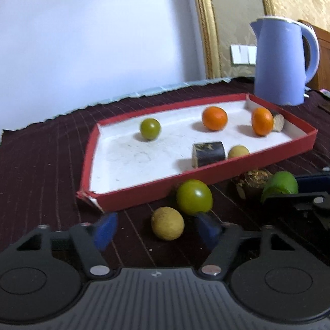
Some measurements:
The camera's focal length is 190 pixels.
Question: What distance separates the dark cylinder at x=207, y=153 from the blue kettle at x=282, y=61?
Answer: 14.0 inches.

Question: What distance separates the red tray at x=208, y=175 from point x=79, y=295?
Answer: 6.2 inches.

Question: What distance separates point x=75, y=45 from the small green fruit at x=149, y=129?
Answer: 28.3 inches.

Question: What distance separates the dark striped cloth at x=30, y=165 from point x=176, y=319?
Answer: 14.4 inches.

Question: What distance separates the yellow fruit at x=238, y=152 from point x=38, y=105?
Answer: 37.7 inches.

